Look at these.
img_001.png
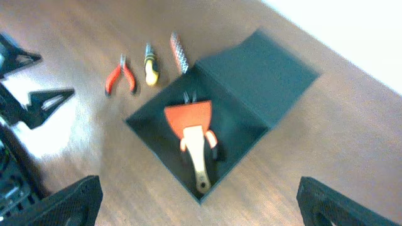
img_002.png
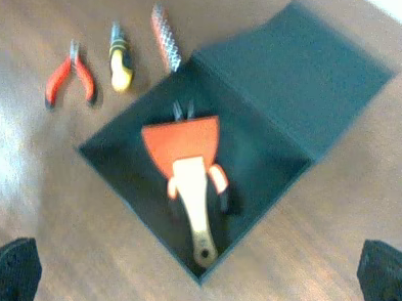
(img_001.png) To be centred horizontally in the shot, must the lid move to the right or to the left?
Left
